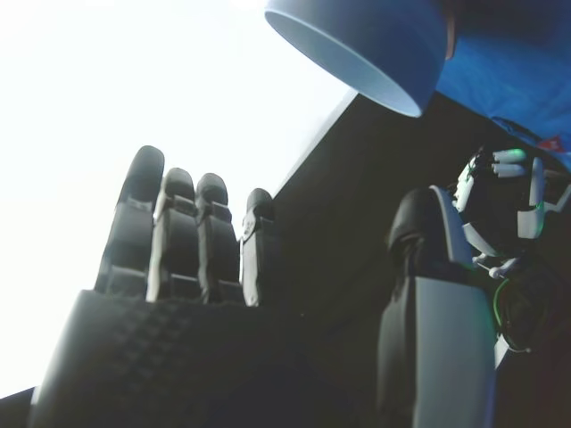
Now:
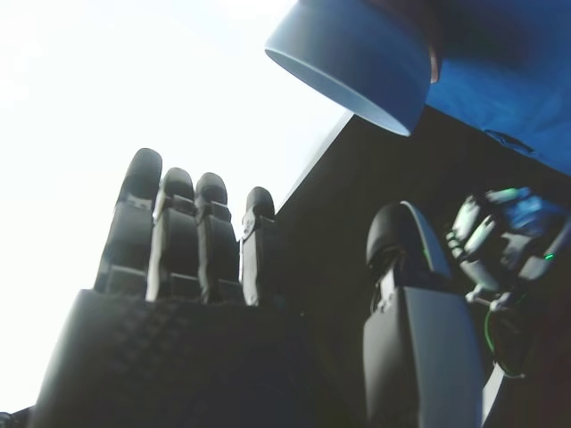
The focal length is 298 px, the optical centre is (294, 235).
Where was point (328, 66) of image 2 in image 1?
[337, 30]
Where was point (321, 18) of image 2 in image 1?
out of view
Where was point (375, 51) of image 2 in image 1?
[389, 16]
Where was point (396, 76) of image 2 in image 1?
[411, 46]
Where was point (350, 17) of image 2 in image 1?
out of view
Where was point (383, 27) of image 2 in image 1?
out of view
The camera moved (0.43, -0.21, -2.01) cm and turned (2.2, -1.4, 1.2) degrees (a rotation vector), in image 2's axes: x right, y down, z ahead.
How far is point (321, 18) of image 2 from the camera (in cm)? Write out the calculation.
Match in image 1: out of view, so can't triangulate
Depth by eye: about 20.7 cm
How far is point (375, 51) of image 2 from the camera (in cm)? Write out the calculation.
Match in image 1: (389, 16)
Lens distortion: too large to triangulate
Depth by eye: about 20.2 cm
